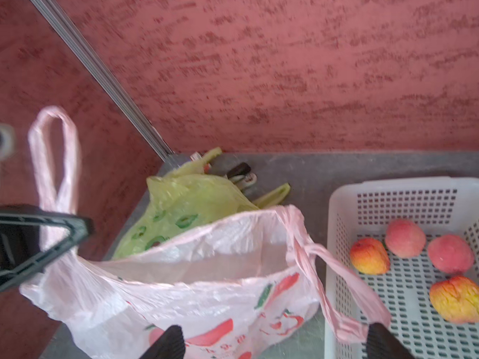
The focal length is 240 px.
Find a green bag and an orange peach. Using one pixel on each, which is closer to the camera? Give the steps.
Green bag: pixel (191, 199), depth ≈ 65.5 cm
Orange peach: pixel (370, 256), depth ≈ 42.0 cm
Compare the depths: 42.0 < 65.5
Answer: orange peach
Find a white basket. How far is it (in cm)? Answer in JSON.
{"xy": [416, 184], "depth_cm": 43.1}
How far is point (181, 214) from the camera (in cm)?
65.6
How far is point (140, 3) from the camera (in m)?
0.524
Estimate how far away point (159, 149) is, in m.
0.899
